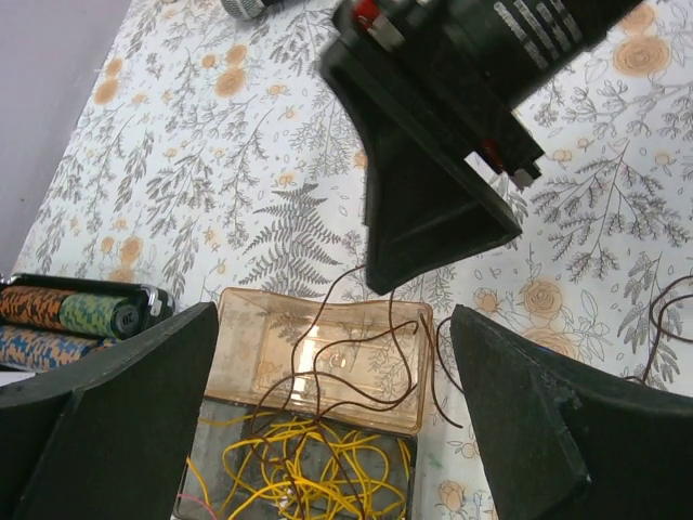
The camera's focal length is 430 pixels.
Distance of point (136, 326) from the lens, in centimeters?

39.0cm

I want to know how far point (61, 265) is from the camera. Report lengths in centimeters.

49.0cm

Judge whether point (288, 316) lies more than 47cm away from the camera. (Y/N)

N

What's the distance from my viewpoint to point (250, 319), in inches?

14.2in

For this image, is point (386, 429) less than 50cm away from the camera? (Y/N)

Y

